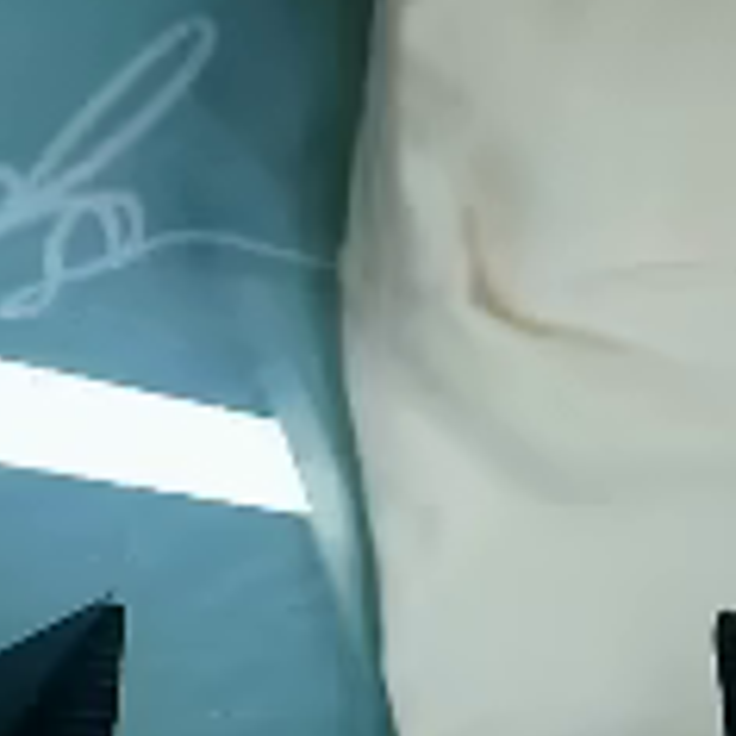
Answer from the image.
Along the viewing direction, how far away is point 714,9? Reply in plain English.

The image puts point 714,9 at a depth of 0.217 m.

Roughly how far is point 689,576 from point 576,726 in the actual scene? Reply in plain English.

Going straight from point 689,576 to point 576,726 covers 0.043 m.

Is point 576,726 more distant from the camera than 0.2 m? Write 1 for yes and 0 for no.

1

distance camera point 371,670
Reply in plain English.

Looking through the camera, point 371,670 is about 0.280 m away.

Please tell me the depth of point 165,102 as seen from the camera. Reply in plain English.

The depth of point 165,102 is 0.187 m.

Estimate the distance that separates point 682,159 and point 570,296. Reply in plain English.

Between point 682,159 and point 570,296, the distance is 0.027 m.

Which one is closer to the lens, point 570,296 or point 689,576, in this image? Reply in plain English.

The nearer to the camera, of point 570,296 and point 689,576, is point 570,296.

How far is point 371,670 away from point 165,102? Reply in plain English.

The Euclidean distance from point 371,670 to point 165,102 measures 0.132 m.

